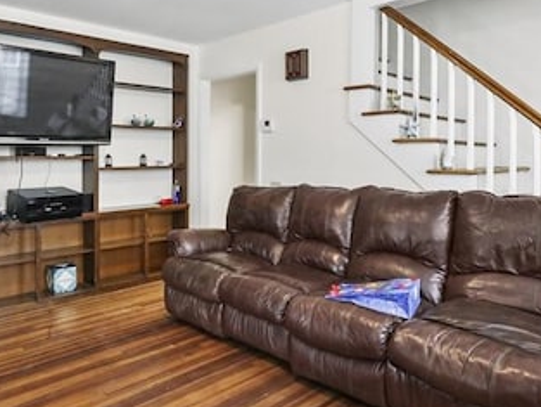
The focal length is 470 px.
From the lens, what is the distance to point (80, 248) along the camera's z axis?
14.1ft

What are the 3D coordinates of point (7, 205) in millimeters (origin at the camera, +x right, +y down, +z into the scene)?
(-2227, 11, 3816)

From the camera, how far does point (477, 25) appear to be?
431 centimetres

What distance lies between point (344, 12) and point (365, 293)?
245cm

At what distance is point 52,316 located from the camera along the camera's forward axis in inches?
140

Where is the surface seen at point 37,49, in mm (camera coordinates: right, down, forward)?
(-1983, -1303, 3740)

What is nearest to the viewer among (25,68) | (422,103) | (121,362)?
(121,362)

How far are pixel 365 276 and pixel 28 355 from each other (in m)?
2.10

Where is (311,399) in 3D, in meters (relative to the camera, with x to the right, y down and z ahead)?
(0.19, 0.97, 2.50)

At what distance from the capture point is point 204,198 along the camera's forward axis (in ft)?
17.0

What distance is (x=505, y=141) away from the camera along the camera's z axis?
420cm

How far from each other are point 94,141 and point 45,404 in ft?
7.84

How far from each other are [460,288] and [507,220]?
426mm

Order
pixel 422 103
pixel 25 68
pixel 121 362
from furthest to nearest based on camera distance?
pixel 422 103 > pixel 25 68 > pixel 121 362

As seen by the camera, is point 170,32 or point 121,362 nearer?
point 121,362

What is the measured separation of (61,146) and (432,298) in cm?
329

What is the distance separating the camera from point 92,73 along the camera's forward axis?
3.89 m

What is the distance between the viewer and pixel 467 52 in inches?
173

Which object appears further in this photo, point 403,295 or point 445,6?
point 445,6

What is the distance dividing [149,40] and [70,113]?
4.24ft

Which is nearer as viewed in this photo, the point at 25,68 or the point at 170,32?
the point at 25,68

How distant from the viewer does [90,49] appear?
4.13m

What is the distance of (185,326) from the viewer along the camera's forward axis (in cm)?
341
